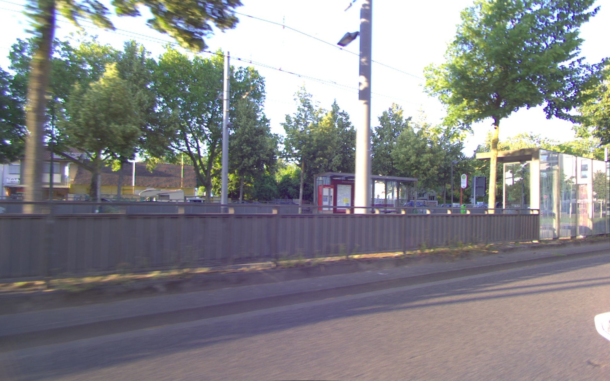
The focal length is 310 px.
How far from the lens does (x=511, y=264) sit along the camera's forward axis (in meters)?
7.08

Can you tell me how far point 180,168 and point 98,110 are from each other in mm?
34261

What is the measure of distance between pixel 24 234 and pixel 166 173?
4907 cm

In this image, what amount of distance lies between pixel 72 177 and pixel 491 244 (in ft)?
173

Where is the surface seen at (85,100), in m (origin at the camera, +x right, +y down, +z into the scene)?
(-8.98, -3.61, 12.65)

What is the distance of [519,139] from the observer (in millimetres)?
53715

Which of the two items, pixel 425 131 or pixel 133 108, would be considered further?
pixel 425 131

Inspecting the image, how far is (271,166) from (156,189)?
68.2ft

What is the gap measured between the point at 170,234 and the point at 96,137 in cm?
1196

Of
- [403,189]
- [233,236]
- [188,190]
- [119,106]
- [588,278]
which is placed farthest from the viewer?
[403,189]

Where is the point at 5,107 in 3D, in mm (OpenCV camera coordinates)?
(-21691, -5883, 22504)

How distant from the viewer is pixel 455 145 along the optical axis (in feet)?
140

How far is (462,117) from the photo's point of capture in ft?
29.5

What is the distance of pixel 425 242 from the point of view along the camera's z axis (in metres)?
6.67

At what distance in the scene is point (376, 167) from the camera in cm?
3631

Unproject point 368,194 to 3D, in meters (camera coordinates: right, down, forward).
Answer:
(1.30, 0.03, 6.66)

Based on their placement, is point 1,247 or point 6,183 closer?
point 1,247

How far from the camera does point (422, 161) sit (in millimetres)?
22245

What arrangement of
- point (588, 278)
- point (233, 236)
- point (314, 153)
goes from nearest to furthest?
point (233, 236)
point (588, 278)
point (314, 153)

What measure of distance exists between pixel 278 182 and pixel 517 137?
1698 inches

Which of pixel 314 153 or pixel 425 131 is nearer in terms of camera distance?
pixel 314 153

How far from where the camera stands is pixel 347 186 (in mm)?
20903

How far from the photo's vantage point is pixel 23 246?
3474 millimetres
